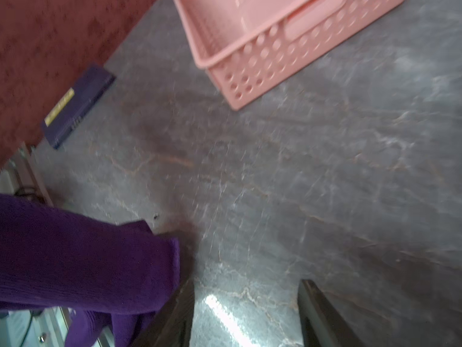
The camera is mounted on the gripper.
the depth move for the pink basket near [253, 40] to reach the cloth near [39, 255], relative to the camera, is closer
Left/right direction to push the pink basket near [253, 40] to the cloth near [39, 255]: left.
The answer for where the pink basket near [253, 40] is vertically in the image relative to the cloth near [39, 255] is up.
